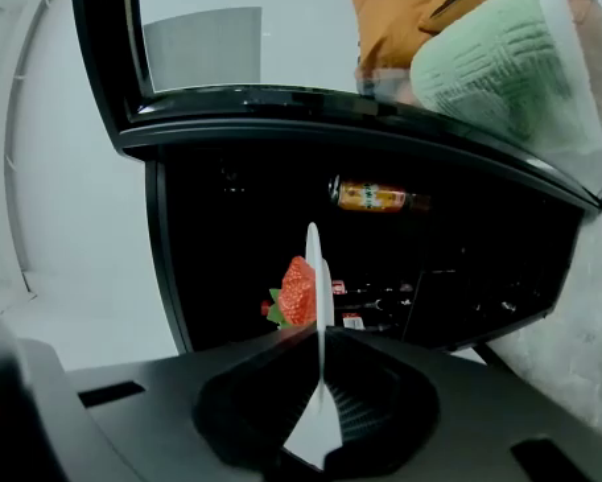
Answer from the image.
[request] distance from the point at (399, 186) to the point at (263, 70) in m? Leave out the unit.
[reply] 0.244
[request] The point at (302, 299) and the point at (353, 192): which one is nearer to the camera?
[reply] point at (302, 299)
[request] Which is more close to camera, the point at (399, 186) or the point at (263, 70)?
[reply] point at (263, 70)
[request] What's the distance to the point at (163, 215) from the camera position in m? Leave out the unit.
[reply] 0.223
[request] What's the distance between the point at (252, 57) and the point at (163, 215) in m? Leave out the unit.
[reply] 0.199
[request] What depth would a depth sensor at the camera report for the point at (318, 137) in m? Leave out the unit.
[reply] 0.152
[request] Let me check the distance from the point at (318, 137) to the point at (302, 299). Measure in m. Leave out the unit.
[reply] 0.127
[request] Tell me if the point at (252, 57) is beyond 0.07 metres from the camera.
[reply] Yes.
